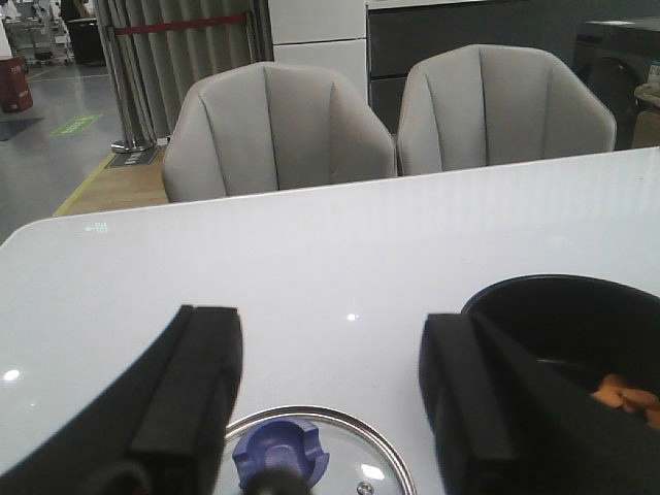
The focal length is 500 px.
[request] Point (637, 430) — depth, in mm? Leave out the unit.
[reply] 69
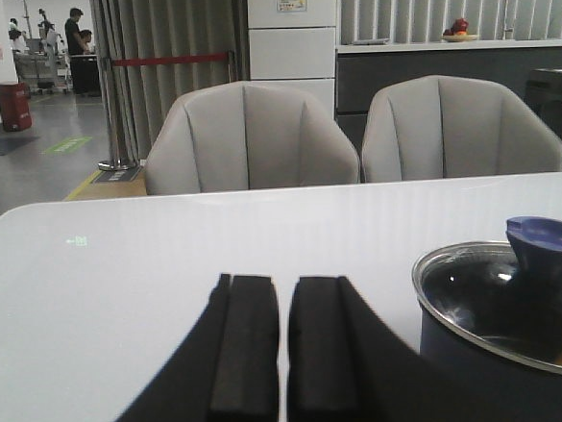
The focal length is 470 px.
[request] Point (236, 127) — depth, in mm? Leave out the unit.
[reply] 1139
